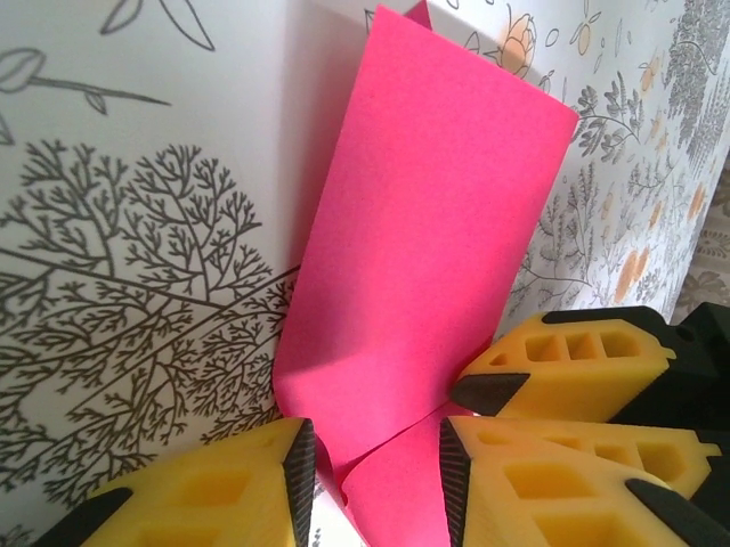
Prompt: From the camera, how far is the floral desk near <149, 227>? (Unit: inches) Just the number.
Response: 2.5

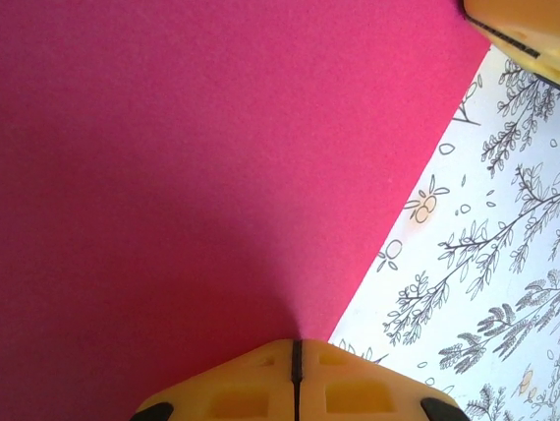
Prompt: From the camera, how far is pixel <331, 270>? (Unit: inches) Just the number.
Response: 3.6

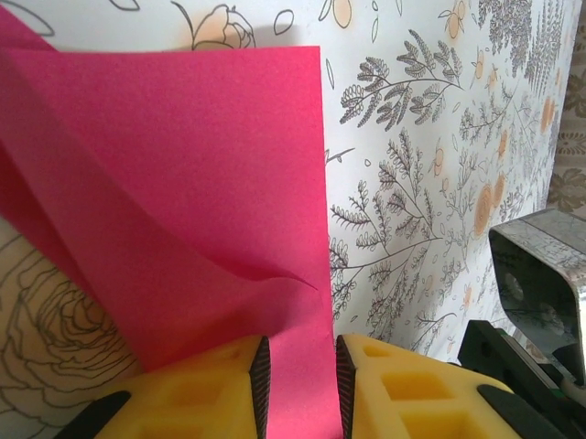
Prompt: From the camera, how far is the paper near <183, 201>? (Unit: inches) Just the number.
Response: 2.9

